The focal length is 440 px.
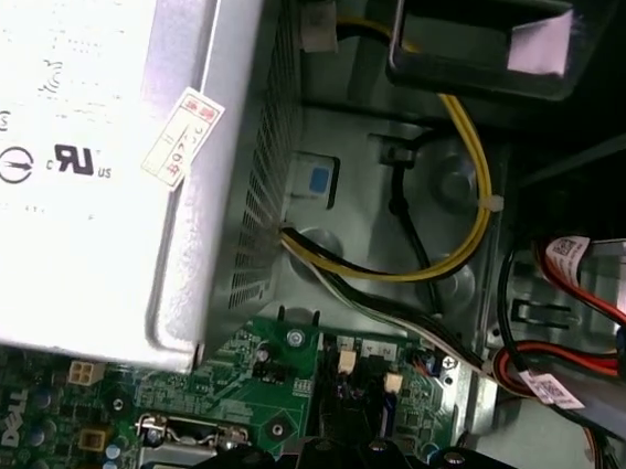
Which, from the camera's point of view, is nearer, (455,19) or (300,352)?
(455,19)

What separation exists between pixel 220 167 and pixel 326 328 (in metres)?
0.152

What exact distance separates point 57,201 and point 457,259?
130 mm

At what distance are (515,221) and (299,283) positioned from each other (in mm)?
111

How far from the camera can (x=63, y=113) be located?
0.067 metres

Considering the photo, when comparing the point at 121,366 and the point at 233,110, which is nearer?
the point at 233,110

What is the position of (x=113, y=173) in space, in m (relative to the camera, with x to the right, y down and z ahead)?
(-0.030, -0.009, 0.066)

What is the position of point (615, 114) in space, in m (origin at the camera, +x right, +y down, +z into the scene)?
(0.114, -0.045, 0.163)

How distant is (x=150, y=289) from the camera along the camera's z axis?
65 mm

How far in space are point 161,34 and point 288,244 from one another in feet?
0.435

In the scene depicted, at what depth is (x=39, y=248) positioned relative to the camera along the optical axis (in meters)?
0.065

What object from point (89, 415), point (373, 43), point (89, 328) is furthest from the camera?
point (89, 415)

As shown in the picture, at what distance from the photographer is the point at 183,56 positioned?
0.222ft

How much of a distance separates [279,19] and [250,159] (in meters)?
0.032

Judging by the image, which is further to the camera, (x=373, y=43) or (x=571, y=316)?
(x=571, y=316)

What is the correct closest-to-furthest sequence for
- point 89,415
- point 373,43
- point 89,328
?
point 89,328 → point 373,43 → point 89,415

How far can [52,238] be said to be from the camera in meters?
0.066

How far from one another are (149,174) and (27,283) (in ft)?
0.080

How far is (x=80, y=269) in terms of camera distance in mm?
65

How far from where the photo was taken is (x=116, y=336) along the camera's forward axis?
0.065m

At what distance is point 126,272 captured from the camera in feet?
0.214

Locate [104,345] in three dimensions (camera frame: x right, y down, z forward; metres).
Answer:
(-0.031, 0.017, 0.065)

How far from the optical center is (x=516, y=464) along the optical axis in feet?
0.714
